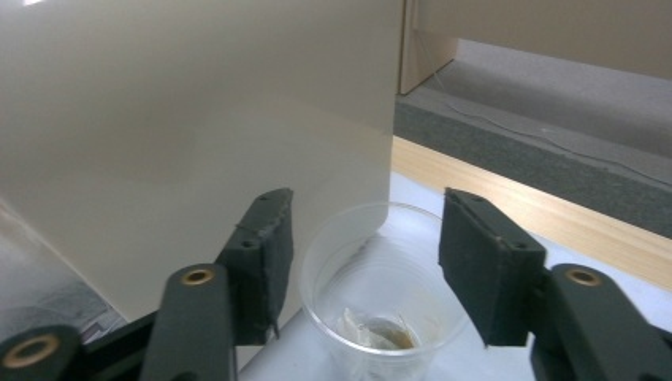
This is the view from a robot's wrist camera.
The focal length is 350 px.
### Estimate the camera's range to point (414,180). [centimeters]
34.3 cm

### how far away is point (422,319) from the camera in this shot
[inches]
8.4 in

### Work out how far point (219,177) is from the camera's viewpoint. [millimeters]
116 mm

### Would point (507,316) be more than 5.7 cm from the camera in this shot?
Yes

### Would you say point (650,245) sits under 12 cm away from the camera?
No

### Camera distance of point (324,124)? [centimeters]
15.0 cm

